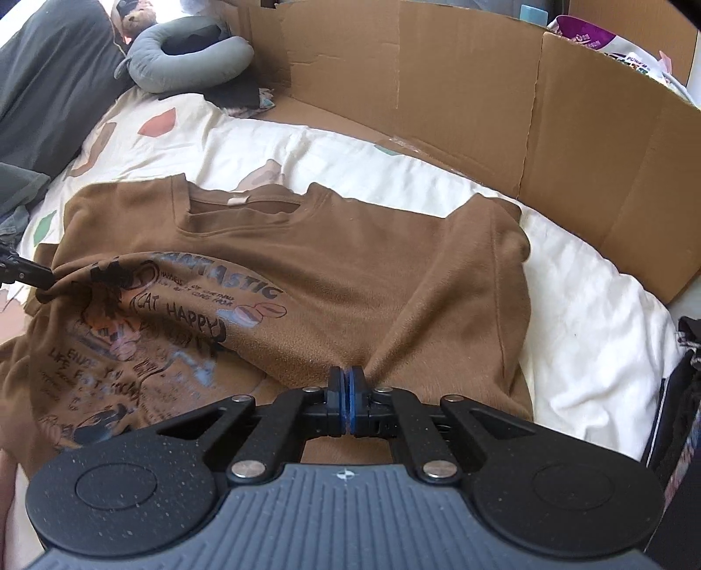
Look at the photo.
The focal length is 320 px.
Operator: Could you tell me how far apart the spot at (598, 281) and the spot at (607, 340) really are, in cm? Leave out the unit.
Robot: 6.2
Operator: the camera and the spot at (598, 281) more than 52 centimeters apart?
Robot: No
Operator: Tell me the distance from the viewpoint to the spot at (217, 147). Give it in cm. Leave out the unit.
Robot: 41.5
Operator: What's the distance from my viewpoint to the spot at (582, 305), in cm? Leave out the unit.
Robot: 22.7
